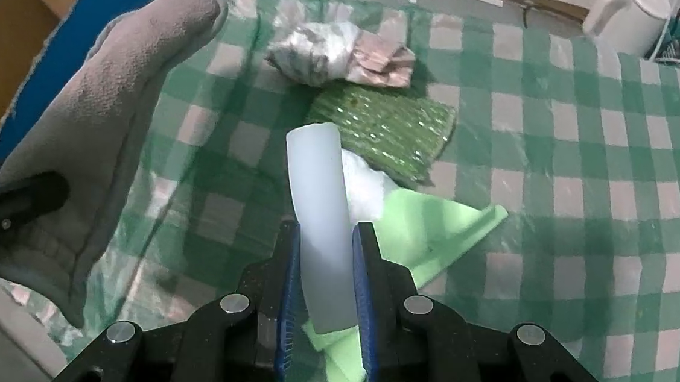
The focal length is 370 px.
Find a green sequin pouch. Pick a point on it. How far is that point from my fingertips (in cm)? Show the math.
Where the fingertips would meet: at (328, 243), depth: about 12.9 cm
Green sequin pouch: at (381, 128), depth: about 28.3 cm
Ahead = object depth - fingertip depth = 28.3 - 12.9 = 15.4 cm
Right of the fingertips: about 4.1 cm
Down from the fingertips: about -4.6 cm
Total distance = sqrt(ahead^2 + right^2 + down^2) = sqrt(15.4^2 + 4.1^2 + (-4.6)^2) = 16.6 cm
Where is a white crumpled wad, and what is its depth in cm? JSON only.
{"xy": [362, 182], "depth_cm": 24.1}
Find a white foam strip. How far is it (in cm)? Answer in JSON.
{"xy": [319, 209], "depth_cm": 11.6}
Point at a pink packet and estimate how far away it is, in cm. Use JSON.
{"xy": [341, 55], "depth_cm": 27.8}
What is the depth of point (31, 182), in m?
0.123
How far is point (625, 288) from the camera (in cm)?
21.1
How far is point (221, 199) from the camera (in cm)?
27.8
